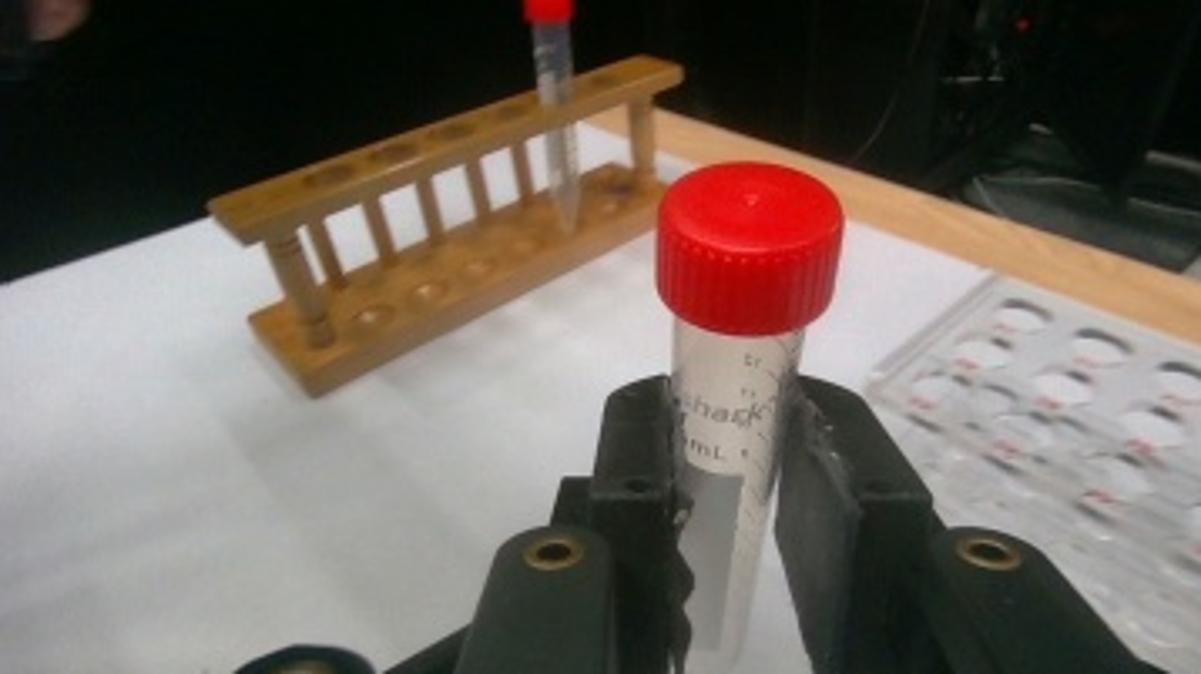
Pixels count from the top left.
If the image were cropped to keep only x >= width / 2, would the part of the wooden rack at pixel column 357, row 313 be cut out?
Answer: yes
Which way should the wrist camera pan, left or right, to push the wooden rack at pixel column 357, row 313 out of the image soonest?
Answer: right
